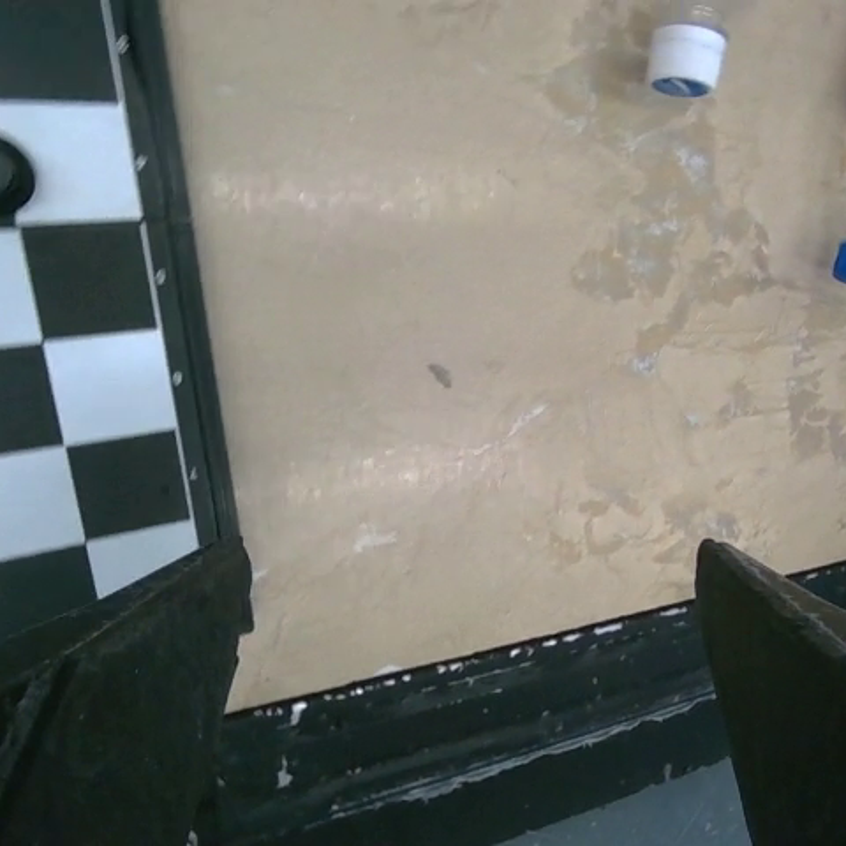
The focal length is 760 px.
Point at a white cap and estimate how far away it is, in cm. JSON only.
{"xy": [690, 44], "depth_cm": 31.0}
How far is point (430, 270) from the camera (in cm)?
32.4
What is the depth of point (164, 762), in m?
0.109
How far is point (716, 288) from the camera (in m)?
0.400
